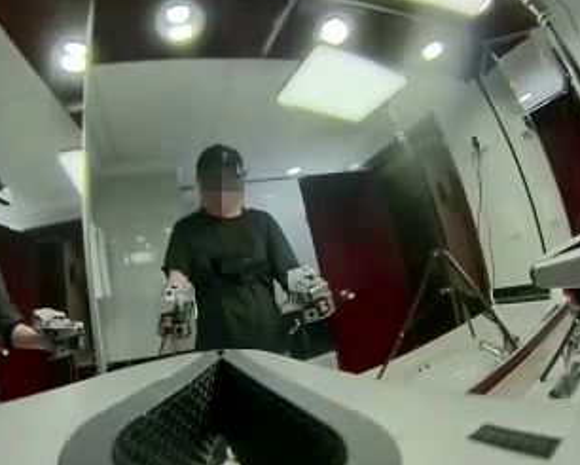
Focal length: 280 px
Prompt: Estimate, in the real 3D scene, the distance from the spot at (351, 344) to the spot at (211, 369). Answer in cm. Round it.
Response: 202

Prompt: Estimate, in the real 3D scene, the distance from the spot at (220, 65) to the spot at (38, 61). Answer in cm. Round it.
Response: 77

Prompt: Estimate, in the real 3D scene, the distance from the spot at (108, 223) to the spot at (220, 260). Answer in cm. Round it.
Response: 105

